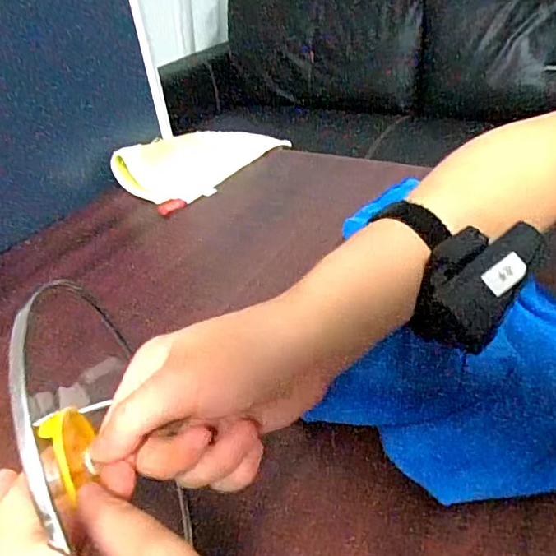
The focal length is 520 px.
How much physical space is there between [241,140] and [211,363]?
2.010 ft

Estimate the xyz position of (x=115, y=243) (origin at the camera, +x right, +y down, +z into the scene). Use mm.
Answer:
(-178, -38, 571)

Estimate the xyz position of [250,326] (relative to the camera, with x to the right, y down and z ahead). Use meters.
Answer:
(-0.012, 0.021, 0.225)

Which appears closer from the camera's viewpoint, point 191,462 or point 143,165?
point 191,462

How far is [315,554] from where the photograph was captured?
0.271 meters

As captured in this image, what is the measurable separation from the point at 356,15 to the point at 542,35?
698 mm

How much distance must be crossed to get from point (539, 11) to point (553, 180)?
1.610m

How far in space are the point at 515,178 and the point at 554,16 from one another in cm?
160.1

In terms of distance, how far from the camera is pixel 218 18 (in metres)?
2.287

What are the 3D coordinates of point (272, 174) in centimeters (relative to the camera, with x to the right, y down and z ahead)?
(-0.7, -13.3, 67.2)

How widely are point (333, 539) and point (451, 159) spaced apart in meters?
0.232

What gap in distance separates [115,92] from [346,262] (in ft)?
1.767

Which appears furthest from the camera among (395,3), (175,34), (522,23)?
(175,34)

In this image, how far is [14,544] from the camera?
15.6cm

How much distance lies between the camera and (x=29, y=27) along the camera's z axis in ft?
1.948

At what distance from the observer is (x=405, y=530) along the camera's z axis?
10.91 inches

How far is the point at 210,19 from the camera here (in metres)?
2.285

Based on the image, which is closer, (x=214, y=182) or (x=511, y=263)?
(x=511, y=263)

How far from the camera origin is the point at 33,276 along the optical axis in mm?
517

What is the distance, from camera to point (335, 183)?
2.096ft

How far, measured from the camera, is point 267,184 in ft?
2.137

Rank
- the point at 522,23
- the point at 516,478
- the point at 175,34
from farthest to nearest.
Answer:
1. the point at 175,34
2. the point at 522,23
3. the point at 516,478

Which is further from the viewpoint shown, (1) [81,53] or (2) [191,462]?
(1) [81,53]
